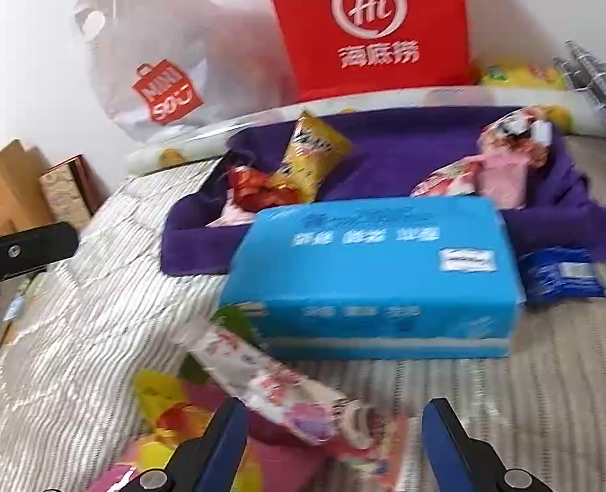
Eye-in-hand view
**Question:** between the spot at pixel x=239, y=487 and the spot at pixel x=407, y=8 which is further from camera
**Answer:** The spot at pixel x=407, y=8

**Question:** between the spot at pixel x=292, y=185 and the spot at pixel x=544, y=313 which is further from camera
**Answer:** The spot at pixel x=292, y=185

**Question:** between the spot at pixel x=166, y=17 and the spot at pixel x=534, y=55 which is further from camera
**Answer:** The spot at pixel x=534, y=55

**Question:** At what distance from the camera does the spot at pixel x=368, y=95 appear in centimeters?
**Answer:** 41.8 centimeters

